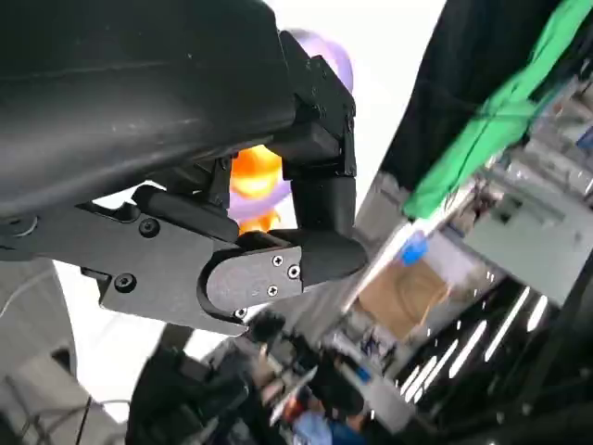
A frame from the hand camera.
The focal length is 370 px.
Prompt: What's the distance to the spot at pixel <574, 123> from the camera position? No need to be exact. Say it as you would aloud.
Response: four hundred sixty-three centimetres

Prompt: depth from camera for the spot at pixel <473, 429>
No need to be exact. Say it as you would aloud.
Response: three hundred sixty-nine centimetres

Prompt: Estimate the distance from the camera to the spot at pixel <156, 377>. No need to be exact. Say it as you would aloud.
Response: thirty-three centimetres

Prompt: The spot at pixel <447, 271> is how far from the camera? No need to be exact. Say it as you would aloud.
Response: five hundred fourteen centimetres

Prompt: Need depth of the spot at pixel <497, 305> from the camera. No need to be exact. Say it as you would aloud.
Response: four hundred seventy centimetres

